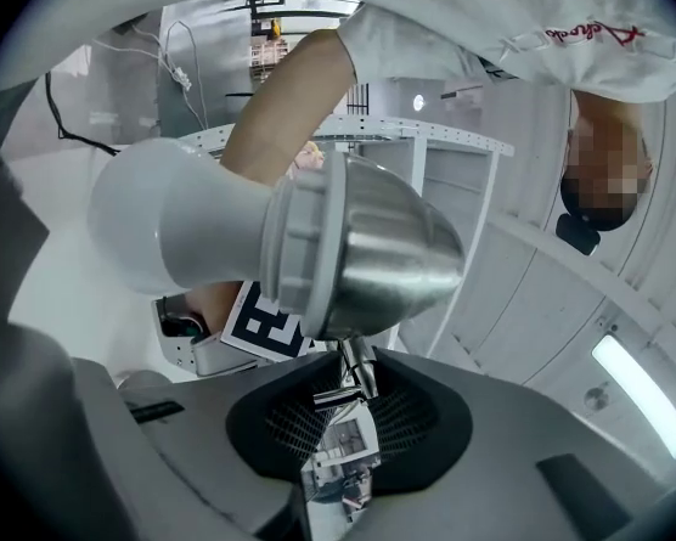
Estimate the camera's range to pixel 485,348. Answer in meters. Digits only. 1.80
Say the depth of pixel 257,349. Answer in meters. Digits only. 0.12
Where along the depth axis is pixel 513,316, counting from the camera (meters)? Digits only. 1.38
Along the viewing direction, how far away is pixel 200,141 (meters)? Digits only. 0.33
